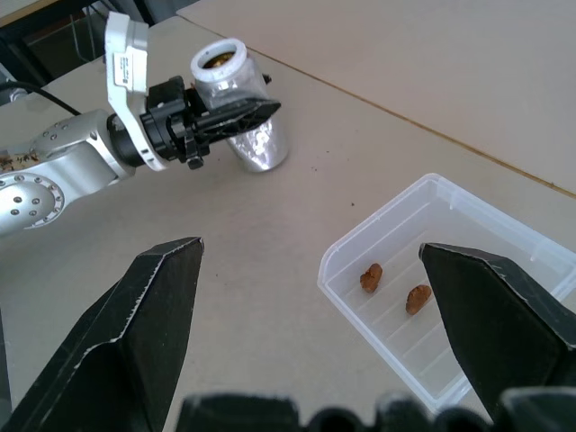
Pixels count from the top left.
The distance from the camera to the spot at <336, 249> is 25.7 centimeters.
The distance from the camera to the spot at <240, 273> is 29.5 centimeters.
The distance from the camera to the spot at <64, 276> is 34.1 centimeters.
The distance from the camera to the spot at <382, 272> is 25.8 centimeters.
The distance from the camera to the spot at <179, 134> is 27.2 centimeters.
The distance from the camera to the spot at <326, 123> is 38.3 centimeters.
